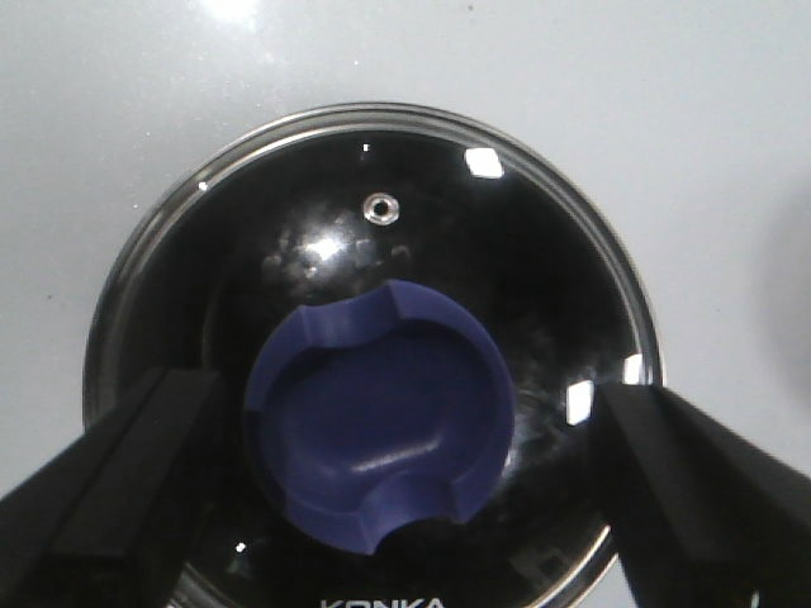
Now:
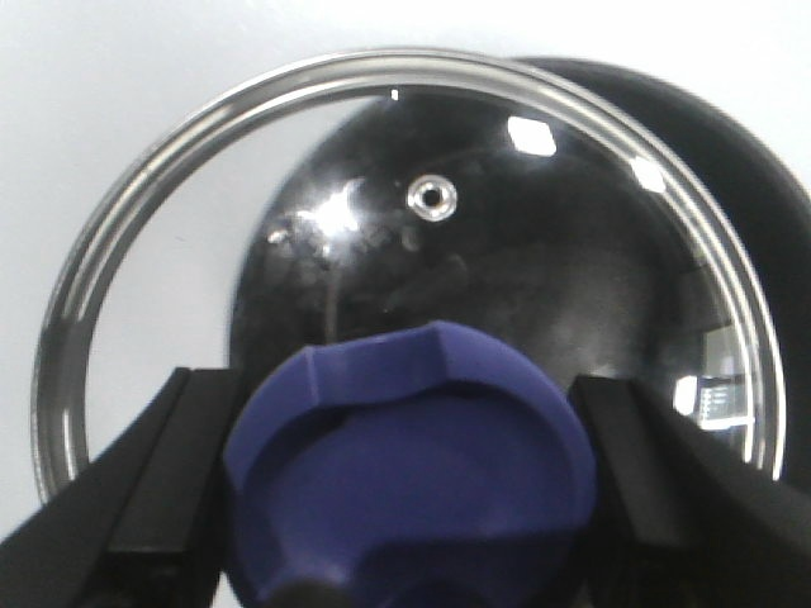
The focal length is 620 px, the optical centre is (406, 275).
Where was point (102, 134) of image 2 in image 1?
out of view
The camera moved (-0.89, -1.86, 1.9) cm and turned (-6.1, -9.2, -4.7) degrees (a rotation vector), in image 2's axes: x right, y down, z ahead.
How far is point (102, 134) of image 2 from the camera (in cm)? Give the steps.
Same point in image 1: out of view, so can't triangulate
Depth by eye ≈ 26.8 cm
